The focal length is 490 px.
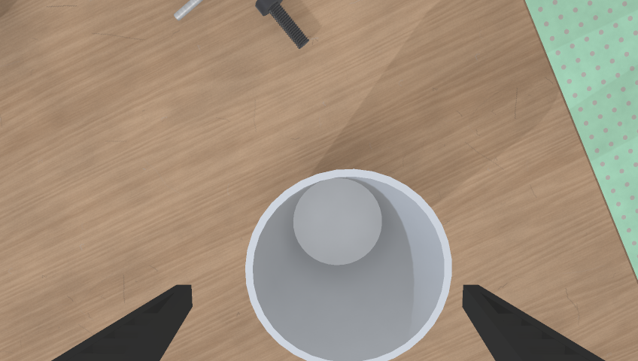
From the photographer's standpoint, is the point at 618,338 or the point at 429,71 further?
the point at 618,338

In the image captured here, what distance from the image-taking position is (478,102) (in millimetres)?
283

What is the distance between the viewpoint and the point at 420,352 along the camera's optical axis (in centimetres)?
30.4

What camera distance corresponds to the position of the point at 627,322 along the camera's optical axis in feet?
0.992

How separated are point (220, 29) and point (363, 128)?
0.099 m

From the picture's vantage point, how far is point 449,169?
0.288 m

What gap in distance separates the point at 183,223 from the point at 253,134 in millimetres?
68

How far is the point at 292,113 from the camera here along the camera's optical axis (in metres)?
0.283

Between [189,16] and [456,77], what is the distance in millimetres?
155

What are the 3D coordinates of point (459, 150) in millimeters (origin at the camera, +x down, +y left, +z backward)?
(-17, -82, -287)

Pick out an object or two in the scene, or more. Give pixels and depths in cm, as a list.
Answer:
- cup (348, 267): 28.6 cm
- bolt (282, 20): 26.6 cm

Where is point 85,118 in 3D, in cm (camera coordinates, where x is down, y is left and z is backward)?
(-3.6, 13.5, -28.2)

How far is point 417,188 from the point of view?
290 millimetres

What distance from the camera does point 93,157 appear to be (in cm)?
28.5

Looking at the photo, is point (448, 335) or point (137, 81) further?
point (448, 335)

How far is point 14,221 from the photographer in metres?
0.290

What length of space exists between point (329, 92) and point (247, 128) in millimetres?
52
